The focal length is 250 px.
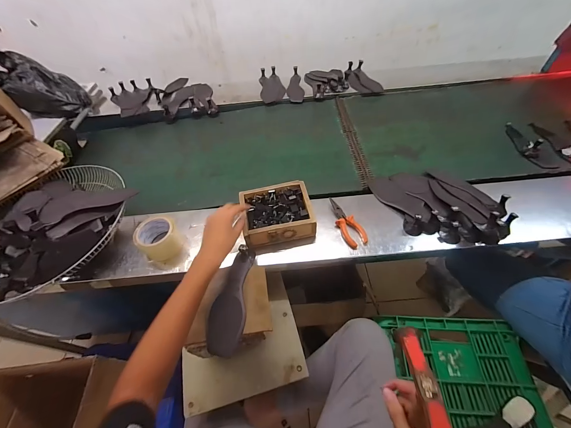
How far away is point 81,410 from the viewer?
0.576 meters

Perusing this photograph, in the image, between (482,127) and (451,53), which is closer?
(482,127)

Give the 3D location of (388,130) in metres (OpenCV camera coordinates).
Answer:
(0.376, -0.304, 0.910)

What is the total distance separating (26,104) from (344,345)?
4.825ft

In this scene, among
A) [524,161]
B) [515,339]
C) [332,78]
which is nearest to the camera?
[515,339]

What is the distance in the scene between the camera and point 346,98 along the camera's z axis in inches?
42.05

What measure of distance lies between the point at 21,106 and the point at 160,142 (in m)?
0.575

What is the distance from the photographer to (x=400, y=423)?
0.341 metres

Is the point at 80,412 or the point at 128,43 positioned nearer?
the point at 80,412

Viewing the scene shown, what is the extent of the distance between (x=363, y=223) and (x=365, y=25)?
5.443ft

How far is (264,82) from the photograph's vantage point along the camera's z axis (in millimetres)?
1170

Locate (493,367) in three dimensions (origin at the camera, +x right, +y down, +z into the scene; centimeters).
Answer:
(53.4, 39.6, 64.4)

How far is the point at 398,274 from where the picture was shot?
1.386m

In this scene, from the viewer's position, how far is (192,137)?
0.990m

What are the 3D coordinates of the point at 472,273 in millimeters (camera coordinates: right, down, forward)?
(601, 190, 803)

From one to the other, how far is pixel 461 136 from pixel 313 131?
1.665ft

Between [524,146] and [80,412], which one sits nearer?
[80,412]

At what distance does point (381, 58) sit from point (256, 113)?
4.264 feet

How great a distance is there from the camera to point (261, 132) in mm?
966

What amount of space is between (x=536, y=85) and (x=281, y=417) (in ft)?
5.195

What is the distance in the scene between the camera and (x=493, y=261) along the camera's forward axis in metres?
0.765

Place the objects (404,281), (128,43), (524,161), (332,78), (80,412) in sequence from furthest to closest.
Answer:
(128,43) → (404,281) → (332,78) → (524,161) → (80,412)

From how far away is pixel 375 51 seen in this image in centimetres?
176.5
